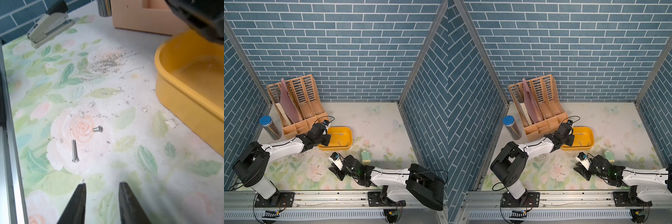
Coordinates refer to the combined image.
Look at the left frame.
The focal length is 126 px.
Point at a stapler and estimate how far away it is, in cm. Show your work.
Location: (52, 25)
Edges: (27, 38), (67, 12)
Apparent size = sqrt((67 - 27)**2 + (38 - 12)**2) = 48 px
Real size ~ 14.4 cm
Depth = focal length * real size / apparent size = 126 * 14.4 / 48 = 37.8 cm
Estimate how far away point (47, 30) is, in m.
0.379
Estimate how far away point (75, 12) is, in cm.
46.2
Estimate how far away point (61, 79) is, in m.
0.282
